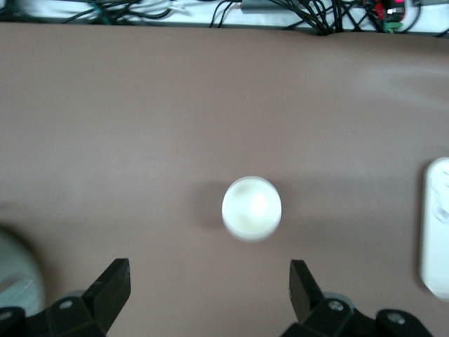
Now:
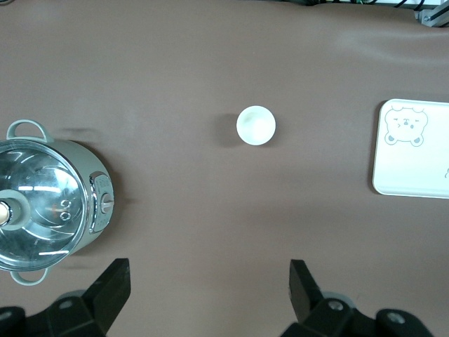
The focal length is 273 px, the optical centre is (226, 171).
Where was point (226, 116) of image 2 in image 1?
[211, 184]
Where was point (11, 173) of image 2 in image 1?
out of view
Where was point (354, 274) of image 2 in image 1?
out of view
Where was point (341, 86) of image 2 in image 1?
[369, 141]
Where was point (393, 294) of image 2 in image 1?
out of view
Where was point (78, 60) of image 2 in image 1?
[2, 108]
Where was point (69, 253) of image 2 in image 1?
out of view
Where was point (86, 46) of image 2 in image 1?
[15, 89]
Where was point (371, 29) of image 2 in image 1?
[406, 65]
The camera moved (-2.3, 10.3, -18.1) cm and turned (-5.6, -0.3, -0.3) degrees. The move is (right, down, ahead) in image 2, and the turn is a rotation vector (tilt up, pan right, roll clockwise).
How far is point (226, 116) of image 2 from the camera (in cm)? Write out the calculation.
In image 1: (211, 184)
Lens distortion: small
With the camera's turn undone = (211, 184) rotated by (5.6, 0.3, 0.3) degrees = (212, 157)
Parallax in y = 157 - 116 = 41 px
Pixels from centre = 157 - 171 = -14 px
Depth = (focal length × move down - pixels from centre × move ahead) / parallax = (273 × 10.3 - (-14) × (-18.1)) / 41 = (2811.9 - 253.4) / 41 = 2558.5 / 41 = 62.4 cm
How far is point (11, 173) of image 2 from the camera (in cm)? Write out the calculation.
In image 1: out of view, so can't triangulate
Estimated depth ≈ 51.6 cm
